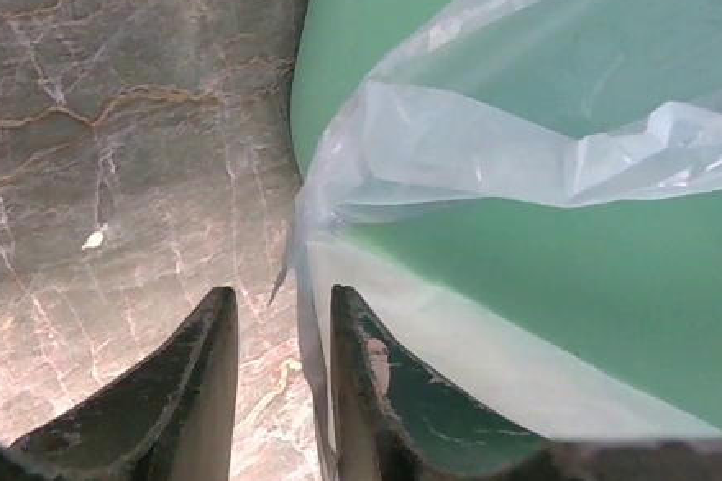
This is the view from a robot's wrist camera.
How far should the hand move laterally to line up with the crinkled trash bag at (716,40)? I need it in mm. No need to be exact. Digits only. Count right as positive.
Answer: +67
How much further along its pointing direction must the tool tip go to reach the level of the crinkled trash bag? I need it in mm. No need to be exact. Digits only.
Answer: 8
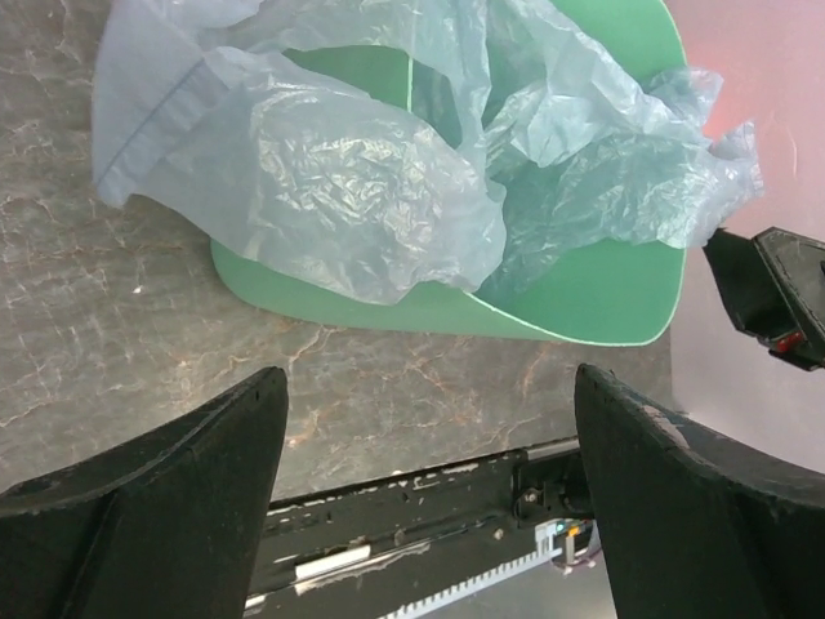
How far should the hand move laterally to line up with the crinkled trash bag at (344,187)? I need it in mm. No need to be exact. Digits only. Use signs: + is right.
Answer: -21
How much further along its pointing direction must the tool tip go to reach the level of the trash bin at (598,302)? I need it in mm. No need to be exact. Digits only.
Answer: 141
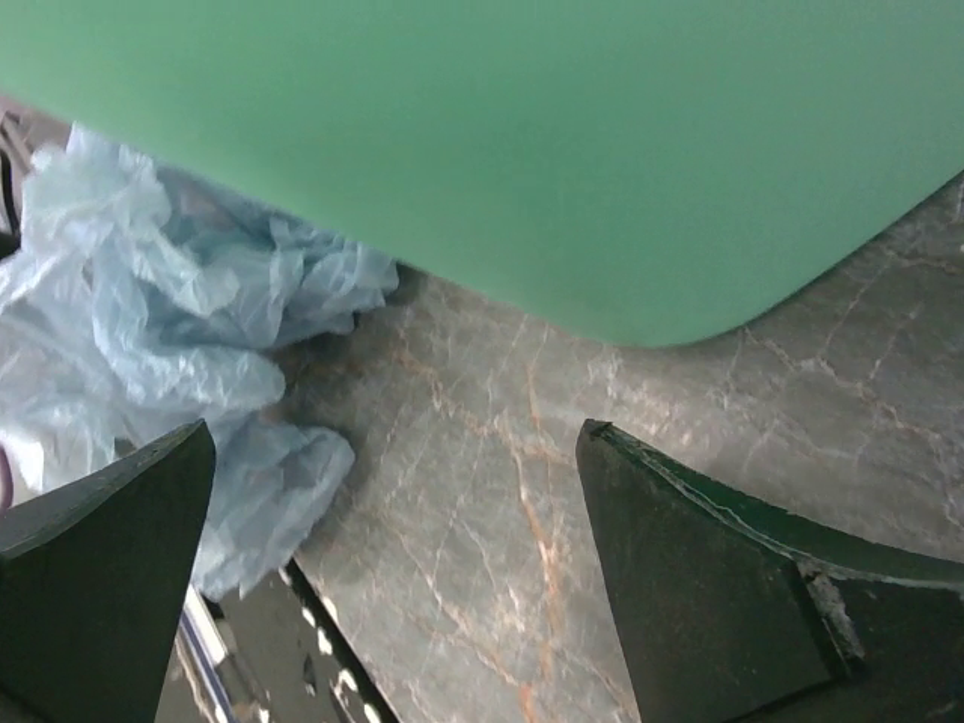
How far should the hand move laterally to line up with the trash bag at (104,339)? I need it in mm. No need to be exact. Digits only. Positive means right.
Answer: -87
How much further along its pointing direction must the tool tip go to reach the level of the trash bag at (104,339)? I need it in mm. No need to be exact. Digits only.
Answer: 47
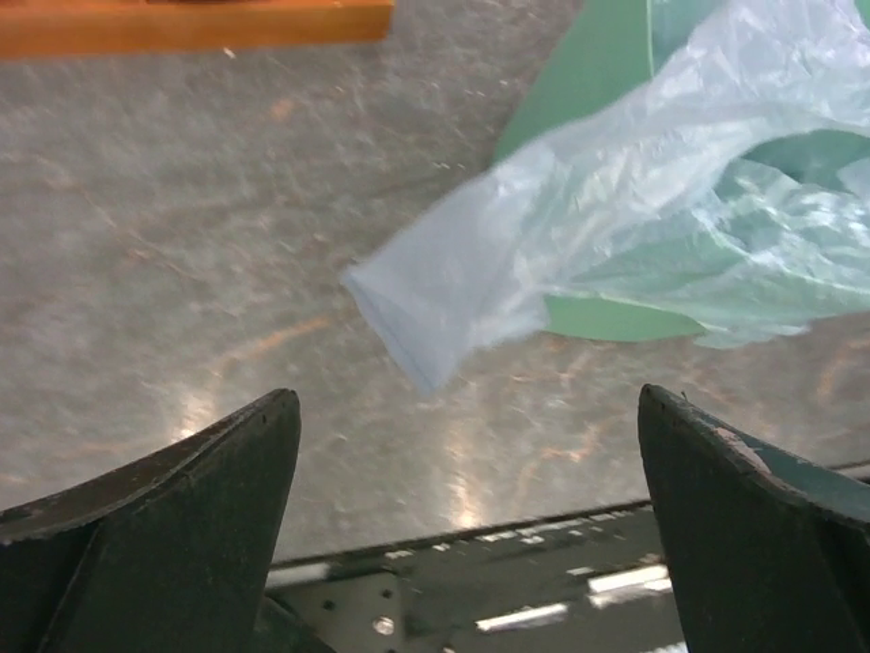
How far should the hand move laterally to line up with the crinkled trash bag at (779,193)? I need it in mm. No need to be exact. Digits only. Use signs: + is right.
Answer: +147
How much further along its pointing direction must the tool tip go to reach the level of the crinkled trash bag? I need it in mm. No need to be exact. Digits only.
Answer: 142
